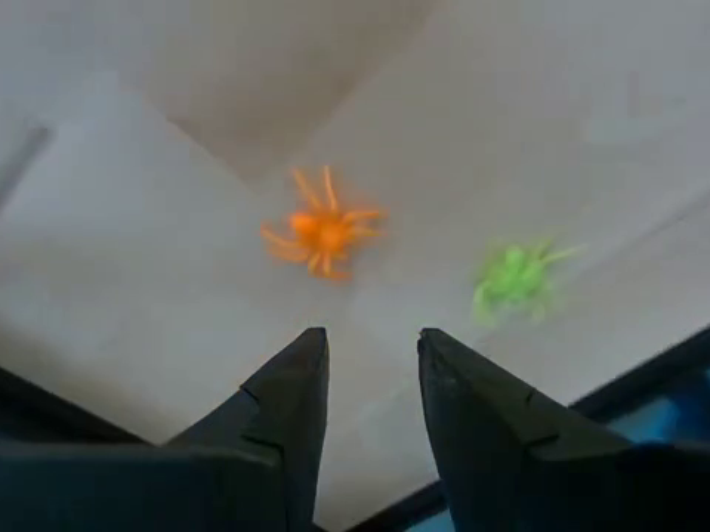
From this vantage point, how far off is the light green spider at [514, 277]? The depth of the light green spider at [514, 277] is 150 mm.
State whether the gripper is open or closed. Open
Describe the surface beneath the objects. A pale, whitish surface with creases
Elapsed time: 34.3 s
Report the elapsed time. 34.3 s
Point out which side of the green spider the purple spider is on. There is no purple spider; the spider beside the green one is orange.
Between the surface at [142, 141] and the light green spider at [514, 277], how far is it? The vector from the light green spider at [514, 277] to the surface at [142, 141] has a length of 112 mm.
